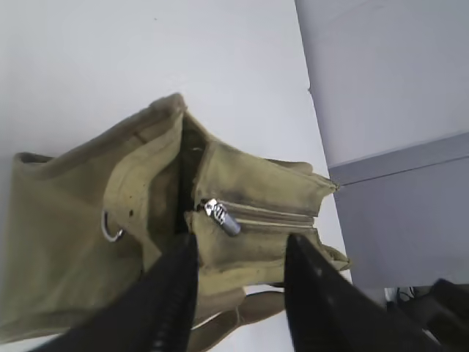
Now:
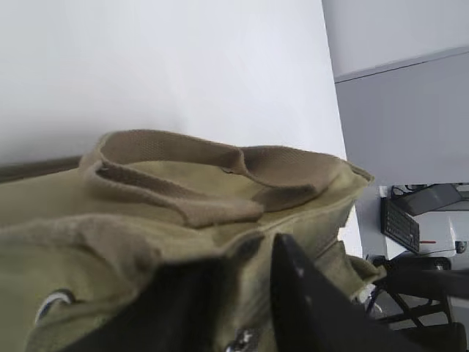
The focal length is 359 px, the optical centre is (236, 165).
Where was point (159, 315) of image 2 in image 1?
on the gripper
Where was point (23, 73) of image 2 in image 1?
[113, 86]
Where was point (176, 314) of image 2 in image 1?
on the gripper
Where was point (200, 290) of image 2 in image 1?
on the gripper
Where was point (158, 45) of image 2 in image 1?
[192, 95]
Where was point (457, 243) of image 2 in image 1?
out of view
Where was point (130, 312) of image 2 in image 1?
on the gripper
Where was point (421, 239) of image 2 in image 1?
out of view
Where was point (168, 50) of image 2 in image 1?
[198, 99]
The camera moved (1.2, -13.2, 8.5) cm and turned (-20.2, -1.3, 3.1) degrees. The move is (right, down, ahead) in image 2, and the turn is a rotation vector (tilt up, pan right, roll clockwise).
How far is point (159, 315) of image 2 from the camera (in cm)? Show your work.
Match in image 1: it moves with the camera, so can't triangulate
Depth by eye: about 7.2 cm
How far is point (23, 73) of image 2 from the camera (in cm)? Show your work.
Match in image 1: (113, 86)
Lens distortion: small
Corrected for the turn = (113, 86) rotated by (20.2, 1.3, -3.1) degrees = (95, -55)
Parallax in y = -55 - 73 = -128 px
Pixels from centre = -55 - 165 = -220 px
Depth = (focal length * move down - pixels from centre * move ahead) / parallax = (359 * (-13.2) - (-220) * 8.5) / (-128) = (-4738.8 - (-1870)) / (-128) = -2868.8 / (-128) = 22.4 cm
